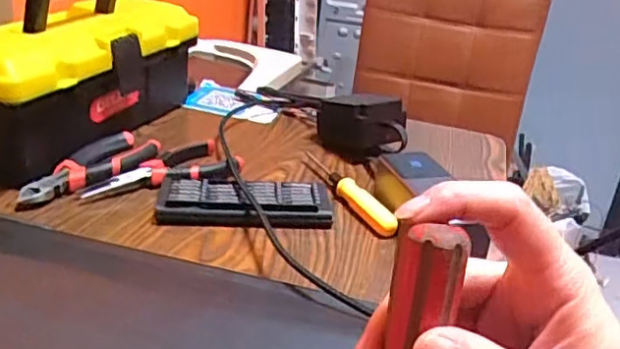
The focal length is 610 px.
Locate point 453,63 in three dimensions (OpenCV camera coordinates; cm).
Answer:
(30.7, -23.7, 130.3)

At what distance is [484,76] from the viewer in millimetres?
1327

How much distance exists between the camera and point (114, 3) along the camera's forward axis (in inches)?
26.24

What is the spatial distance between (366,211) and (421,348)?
36.7 cm

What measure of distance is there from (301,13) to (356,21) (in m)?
0.173

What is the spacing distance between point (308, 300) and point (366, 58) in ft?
3.207

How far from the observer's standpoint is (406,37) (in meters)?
1.301

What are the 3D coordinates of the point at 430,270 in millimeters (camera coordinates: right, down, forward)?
(39, 31, 195)

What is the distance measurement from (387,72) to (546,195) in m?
0.616

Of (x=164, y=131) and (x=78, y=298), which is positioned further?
(x=164, y=131)

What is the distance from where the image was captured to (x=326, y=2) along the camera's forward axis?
63.65 inches

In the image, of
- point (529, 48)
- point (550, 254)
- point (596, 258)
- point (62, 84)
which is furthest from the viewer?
point (596, 258)

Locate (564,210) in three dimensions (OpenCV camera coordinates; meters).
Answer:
(0.679, 0.097, 1.626)

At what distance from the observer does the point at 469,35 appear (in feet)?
4.098

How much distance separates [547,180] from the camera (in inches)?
64.12

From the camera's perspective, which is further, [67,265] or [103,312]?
[67,265]

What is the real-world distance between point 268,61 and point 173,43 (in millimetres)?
508

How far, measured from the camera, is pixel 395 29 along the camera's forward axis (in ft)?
4.246

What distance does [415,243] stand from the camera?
19.6cm

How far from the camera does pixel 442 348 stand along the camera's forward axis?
0.190 metres

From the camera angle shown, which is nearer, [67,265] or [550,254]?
[550,254]

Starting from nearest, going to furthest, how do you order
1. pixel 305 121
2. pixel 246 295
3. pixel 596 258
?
1. pixel 246 295
2. pixel 305 121
3. pixel 596 258

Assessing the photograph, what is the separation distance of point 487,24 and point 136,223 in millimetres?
924
